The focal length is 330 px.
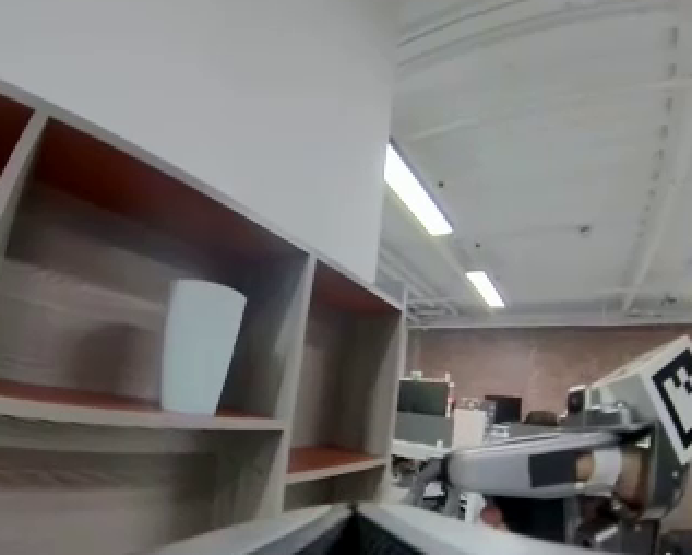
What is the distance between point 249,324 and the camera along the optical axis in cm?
43.6

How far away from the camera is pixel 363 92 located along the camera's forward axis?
86.7cm

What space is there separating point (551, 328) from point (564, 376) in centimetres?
74.9

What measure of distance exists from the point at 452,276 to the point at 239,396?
4.298m

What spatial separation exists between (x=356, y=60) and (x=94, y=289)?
2.854 ft

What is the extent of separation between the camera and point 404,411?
101.37 inches

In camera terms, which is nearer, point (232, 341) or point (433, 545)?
point (433, 545)

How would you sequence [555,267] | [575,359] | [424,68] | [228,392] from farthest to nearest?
1. [575,359]
2. [555,267]
3. [424,68]
4. [228,392]

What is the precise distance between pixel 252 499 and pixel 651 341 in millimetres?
5620

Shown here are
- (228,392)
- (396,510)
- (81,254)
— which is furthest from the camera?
(228,392)

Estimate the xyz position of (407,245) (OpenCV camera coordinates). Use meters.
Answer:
(0.700, -0.375, 3.818)

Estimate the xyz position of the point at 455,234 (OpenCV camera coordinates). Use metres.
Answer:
(1.145, -0.472, 3.450)

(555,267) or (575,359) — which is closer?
(555,267)

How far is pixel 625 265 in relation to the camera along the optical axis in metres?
3.259

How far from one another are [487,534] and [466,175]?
2.841 meters

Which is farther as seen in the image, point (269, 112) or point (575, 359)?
point (575, 359)

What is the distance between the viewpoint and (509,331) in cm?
473.7

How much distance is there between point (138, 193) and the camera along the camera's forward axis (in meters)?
0.305

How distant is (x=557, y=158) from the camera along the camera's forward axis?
7.210ft

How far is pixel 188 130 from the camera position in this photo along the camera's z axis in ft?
1.470

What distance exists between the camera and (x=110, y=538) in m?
0.250

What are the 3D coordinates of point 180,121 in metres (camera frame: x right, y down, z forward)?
(-0.231, -0.230, 0.438)

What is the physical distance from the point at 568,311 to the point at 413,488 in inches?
140.03
